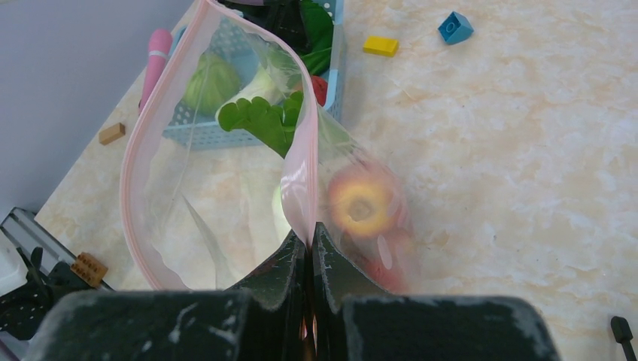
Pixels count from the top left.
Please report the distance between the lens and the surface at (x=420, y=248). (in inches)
approx. 15.2 in
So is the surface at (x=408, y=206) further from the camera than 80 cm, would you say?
no
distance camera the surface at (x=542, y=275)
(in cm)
approx. 33.9 cm
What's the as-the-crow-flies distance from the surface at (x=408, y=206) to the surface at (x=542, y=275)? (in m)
approx. 0.157 m
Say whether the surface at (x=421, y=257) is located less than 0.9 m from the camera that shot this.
yes
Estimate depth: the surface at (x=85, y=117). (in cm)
approx. 68.4 cm
